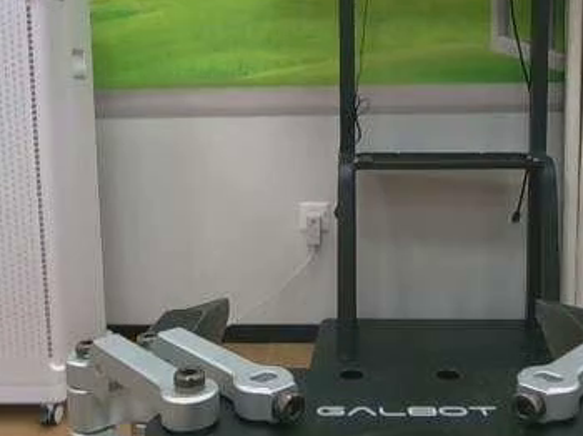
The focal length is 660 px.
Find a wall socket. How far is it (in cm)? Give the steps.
Location: (313, 215)
Edges: (314, 202), (314, 248)
Span in pixels = 248 - 202 = 46 px
Real span ~ 13.7 cm
Depth = focal length * real span / span in pixels = 660 * 13.7 / 46 = 196.6 cm
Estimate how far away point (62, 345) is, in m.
1.45
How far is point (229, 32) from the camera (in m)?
1.87
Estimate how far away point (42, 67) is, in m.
1.42
